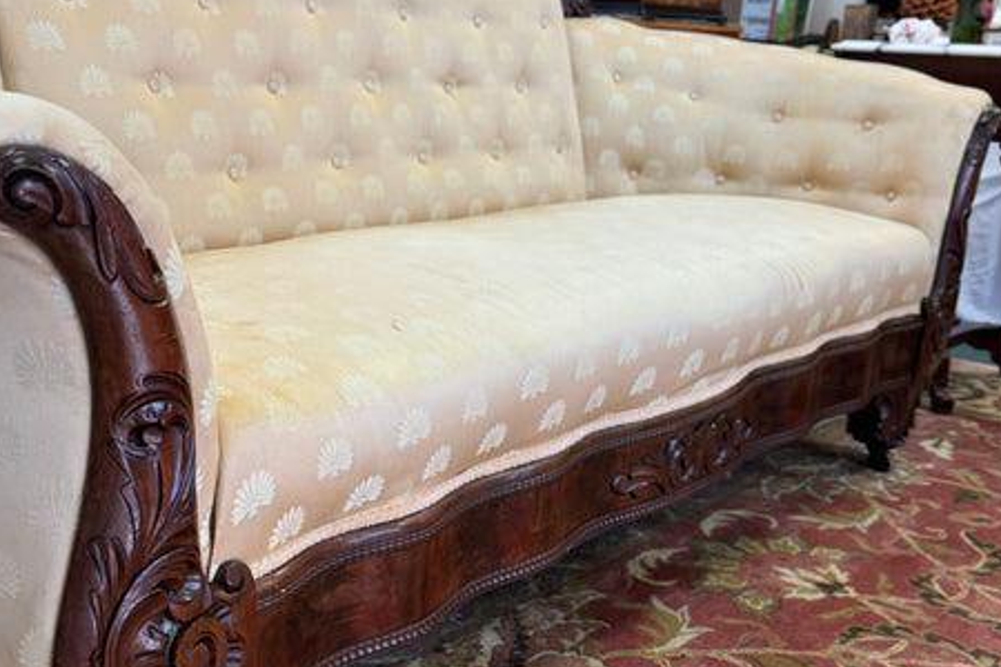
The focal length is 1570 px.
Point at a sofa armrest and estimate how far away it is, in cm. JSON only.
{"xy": [766, 121], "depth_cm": 276.1}
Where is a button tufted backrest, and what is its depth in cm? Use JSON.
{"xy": [294, 65], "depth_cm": 220.8}
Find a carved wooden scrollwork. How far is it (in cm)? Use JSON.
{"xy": [134, 505], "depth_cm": 135.9}
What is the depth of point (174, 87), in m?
2.04
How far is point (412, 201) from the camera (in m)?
2.39
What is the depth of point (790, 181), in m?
2.76
